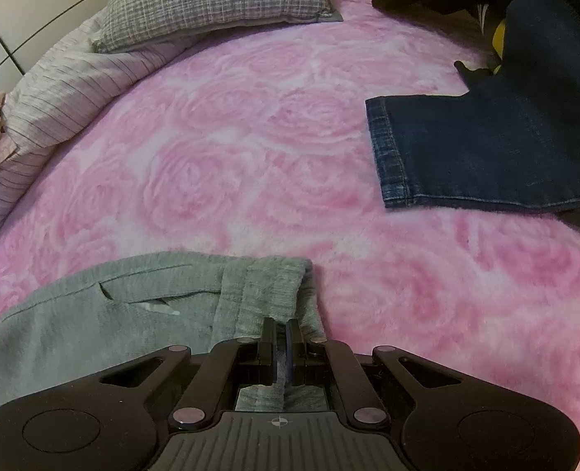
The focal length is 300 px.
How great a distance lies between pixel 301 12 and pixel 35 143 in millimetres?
479

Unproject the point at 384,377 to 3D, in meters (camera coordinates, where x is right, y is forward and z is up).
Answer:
(0.027, 0.077, -0.039)

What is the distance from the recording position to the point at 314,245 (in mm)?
213

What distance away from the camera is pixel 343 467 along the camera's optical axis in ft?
0.136

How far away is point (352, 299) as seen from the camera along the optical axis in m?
0.186

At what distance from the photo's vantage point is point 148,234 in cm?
25.9

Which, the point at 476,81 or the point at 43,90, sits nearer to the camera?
the point at 476,81

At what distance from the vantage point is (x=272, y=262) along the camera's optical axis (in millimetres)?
170

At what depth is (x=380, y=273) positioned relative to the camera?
19.1 cm

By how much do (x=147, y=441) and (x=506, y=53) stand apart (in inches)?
12.92

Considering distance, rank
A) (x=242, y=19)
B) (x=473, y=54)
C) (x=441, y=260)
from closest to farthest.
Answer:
(x=441, y=260) → (x=473, y=54) → (x=242, y=19)

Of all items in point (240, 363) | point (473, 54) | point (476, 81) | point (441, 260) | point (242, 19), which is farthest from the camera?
point (242, 19)

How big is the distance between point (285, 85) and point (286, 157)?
0.128 metres

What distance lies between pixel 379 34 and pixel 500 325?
41.2cm

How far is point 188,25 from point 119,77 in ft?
0.481

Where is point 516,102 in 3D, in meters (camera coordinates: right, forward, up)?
(0.178, 0.178, 0.105)

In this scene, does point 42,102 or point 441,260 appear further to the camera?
point 42,102

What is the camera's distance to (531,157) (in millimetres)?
173

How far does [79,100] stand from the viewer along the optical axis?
1.280 ft

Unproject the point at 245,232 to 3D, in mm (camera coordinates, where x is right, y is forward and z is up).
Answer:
(-33, 233, 2)

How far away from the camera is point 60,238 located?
0.294 metres

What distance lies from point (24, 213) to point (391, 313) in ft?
1.683

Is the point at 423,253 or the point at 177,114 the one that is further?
the point at 177,114
